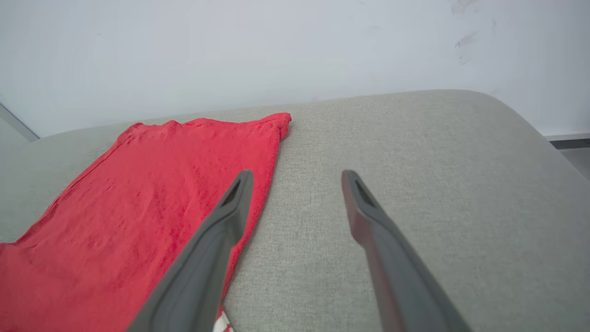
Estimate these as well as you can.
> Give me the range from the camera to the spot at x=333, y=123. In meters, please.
I'd estimate 0.357 m.
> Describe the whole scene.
A red piece of fabric lies on the left side of a grey, fabric-covered surface with a rounded corner. A pale wall with a few scuff marks is behind it, and dark gripper fingers reach in from the bottom.
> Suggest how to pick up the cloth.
Pinch an edge and lift gently.
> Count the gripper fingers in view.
There are two gripper fingers in view.
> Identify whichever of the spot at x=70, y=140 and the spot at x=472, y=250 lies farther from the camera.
I'd go with the spot at x=70, y=140.
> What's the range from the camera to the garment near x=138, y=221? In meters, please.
0.270 m from the camera.
